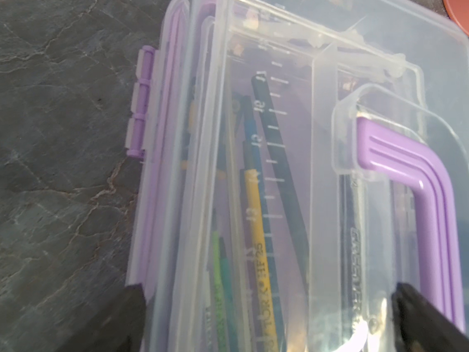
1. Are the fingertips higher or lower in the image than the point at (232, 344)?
The fingertips are higher in the image.
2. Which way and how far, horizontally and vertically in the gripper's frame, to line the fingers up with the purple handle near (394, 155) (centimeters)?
To line the gripper up with the purple handle near (394, 155) in its own frame, it should move 5.3 cm to the right and 3.4 cm up.
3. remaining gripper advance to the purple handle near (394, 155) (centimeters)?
Still 3.4 cm.
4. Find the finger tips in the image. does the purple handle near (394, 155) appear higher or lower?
In the image, the purple handle near (394, 155) appears higher than the finger tips.
